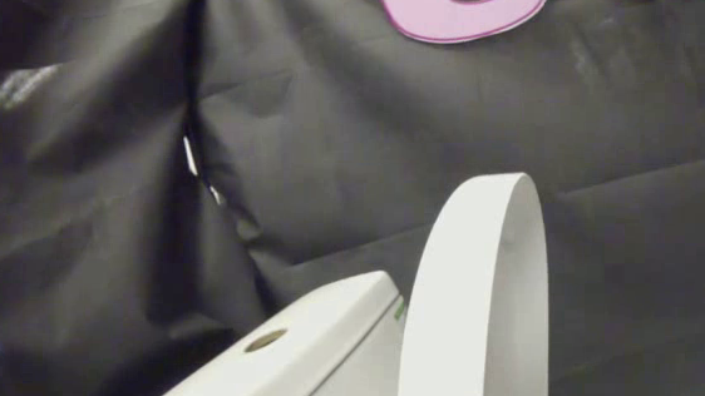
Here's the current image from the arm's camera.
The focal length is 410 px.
Question: Give me the difference in range between pixel column 381, row 280 and the tank at column 271, row 391, the first being farther. [centimeters] Round it.
Answer: 20 cm

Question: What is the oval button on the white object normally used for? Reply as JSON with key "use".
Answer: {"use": "flushing a toilet"}

Question: Distance of pixel column 527, row 137 from the lens, in centimeters? Round it.
Answer: 59 cm

Question: what is distance of pixel column 605, row 125 to the camera
[centimeters] Round it.
Answer: 55 cm

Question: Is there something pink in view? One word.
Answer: Yes

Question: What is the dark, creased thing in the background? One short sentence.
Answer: It is a dark sheet of material with folds and creases.

Question: Does the flush button at column 266, row 341 lie farther from the camera than pixel column 555, row 26?
Answer: no

